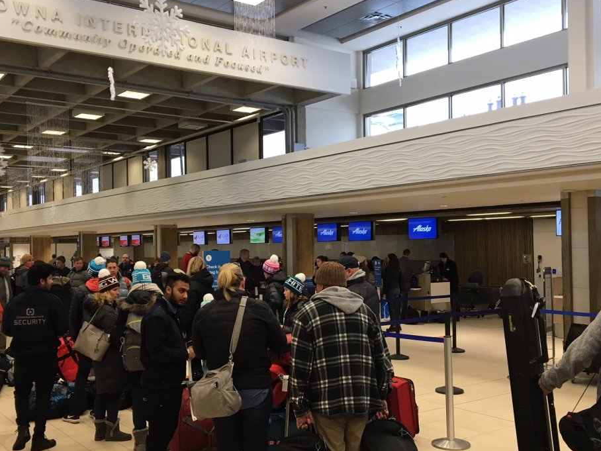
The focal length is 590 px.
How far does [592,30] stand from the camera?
8502mm

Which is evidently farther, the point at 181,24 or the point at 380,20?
the point at 380,20

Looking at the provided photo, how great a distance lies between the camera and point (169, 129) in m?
19.4

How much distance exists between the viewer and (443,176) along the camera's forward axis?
9568mm

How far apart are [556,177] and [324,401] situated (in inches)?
260

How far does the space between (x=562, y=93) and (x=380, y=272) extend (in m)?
6.74

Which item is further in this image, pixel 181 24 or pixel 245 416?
pixel 181 24

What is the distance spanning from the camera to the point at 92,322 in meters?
5.56

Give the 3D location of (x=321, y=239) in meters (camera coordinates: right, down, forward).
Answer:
(0.63, 0.43, 18.14)

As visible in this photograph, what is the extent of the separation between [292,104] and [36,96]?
6.19 meters

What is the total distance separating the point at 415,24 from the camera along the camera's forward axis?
15.3 m

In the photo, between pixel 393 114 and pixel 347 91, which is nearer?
pixel 347 91

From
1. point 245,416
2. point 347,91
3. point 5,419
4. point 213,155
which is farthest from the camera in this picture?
point 213,155

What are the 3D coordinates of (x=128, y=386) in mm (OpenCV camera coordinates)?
(-1630, 1527, 5533)

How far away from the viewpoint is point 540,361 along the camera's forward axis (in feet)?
10.6

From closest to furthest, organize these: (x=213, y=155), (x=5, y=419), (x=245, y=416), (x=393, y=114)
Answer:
(x=245, y=416) → (x=5, y=419) → (x=393, y=114) → (x=213, y=155)

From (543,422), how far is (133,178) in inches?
880

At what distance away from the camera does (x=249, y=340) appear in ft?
12.0

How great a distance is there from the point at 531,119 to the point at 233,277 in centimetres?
606

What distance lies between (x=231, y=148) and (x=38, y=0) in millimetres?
9994

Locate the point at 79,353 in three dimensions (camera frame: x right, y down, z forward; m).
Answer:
(-2.38, 1.38, 6.25)

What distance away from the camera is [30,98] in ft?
45.4

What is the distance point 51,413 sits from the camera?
657cm
